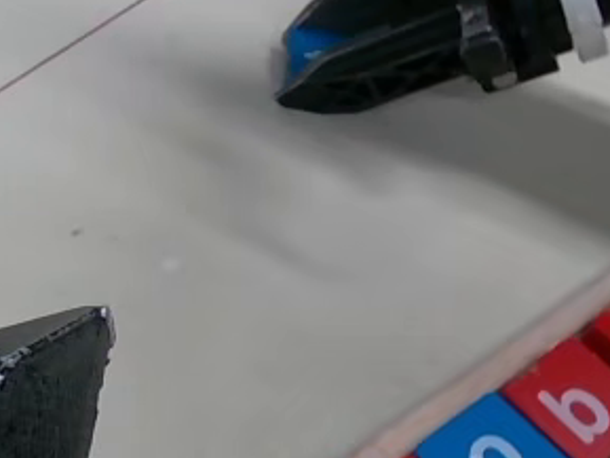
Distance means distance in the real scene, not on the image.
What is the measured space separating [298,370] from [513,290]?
7.3 cm

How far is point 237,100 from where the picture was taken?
0.29m

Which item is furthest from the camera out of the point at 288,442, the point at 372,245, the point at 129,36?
the point at 129,36

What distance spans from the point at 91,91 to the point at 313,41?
8.0cm

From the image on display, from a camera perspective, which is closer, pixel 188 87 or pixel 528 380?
pixel 528 380

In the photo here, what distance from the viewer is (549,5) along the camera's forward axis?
26.6cm

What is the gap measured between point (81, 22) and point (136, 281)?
127mm

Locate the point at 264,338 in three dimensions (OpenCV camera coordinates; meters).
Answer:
(-0.011, 0.030, 0.227)

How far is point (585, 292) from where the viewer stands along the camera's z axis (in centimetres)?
25.2

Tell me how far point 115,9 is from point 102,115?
6.2 centimetres

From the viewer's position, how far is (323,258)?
0.819 ft

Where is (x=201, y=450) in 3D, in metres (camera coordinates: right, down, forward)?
(-0.025, 0.054, 0.200)

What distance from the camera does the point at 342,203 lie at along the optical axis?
26.5 centimetres

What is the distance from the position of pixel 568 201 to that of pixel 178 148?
0.429 ft

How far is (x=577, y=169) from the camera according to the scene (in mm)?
291

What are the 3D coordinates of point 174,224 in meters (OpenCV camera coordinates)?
(-0.039, -0.001, 0.251)

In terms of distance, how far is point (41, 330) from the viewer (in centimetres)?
8.7

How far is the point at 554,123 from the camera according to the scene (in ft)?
1.00

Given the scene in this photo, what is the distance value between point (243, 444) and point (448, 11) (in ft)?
0.52

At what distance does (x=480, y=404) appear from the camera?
21.3cm

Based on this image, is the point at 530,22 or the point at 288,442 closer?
the point at 288,442

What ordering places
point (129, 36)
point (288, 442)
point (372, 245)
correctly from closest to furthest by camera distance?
point (288, 442), point (372, 245), point (129, 36)
